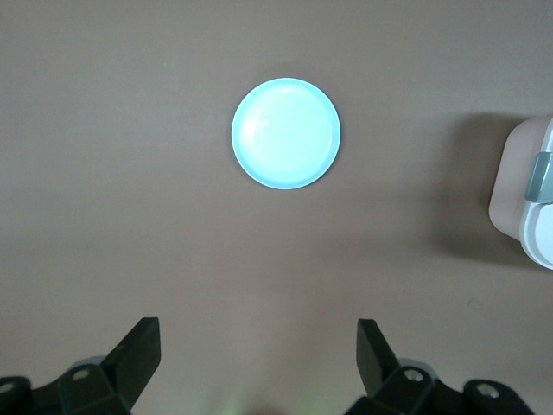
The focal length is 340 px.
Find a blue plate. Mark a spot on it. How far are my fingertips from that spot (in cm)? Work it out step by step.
Where the fingertips would meet: at (258, 337), depth: about 16.4 cm
Blue plate: at (285, 123), depth: about 57.6 cm
Forward = object depth - fingertip depth = 57.6 - 16.4 = 41.2 cm
Right of the fingertips: about 2.1 cm
Down from the fingertips: about -21.4 cm
Straight-line distance = sqrt(forward^2 + right^2 + down^2) = sqrt(41.2^2 + 2.1^2 + (-21.4)^2) = 46.5 cm
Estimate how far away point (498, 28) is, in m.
0.53
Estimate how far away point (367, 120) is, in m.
0.57
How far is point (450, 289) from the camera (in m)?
0.61
